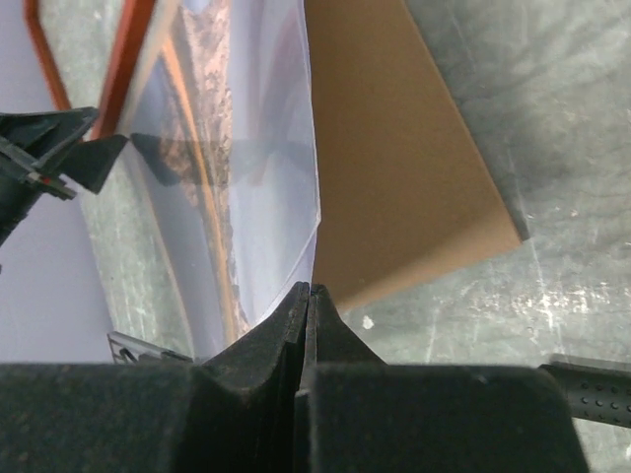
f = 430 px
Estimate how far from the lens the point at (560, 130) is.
About 6.6 inches

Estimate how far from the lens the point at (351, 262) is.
About 10.7 inches

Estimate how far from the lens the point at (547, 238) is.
About 7.1 inches

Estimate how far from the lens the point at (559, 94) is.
About 6.5 inches

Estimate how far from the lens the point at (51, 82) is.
About 27.3 inches

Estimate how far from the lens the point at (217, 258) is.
About 16.3 inches

